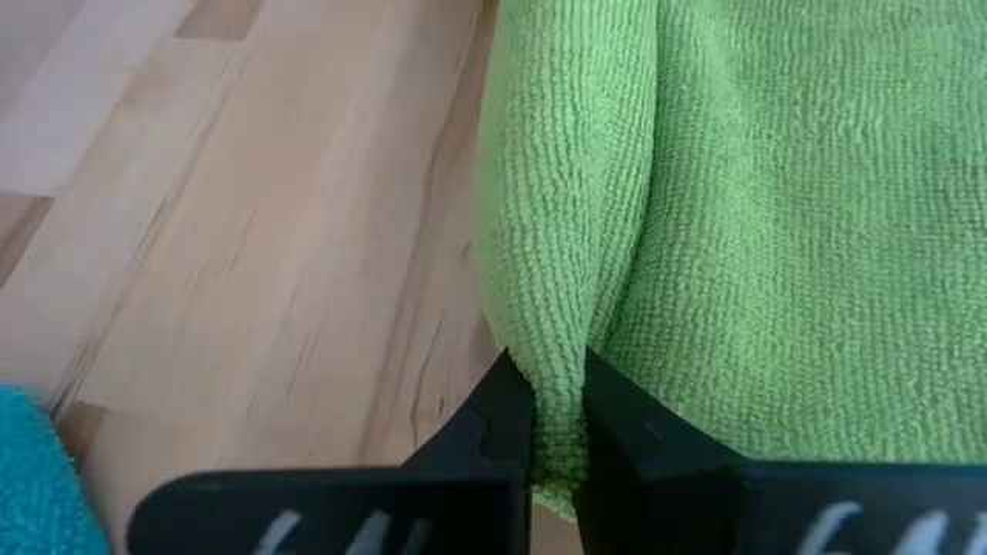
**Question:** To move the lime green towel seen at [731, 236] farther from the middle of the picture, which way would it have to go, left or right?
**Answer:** Right.

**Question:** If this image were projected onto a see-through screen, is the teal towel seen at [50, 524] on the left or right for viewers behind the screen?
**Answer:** Right.

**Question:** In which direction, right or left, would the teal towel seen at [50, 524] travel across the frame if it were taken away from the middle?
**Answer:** Left.

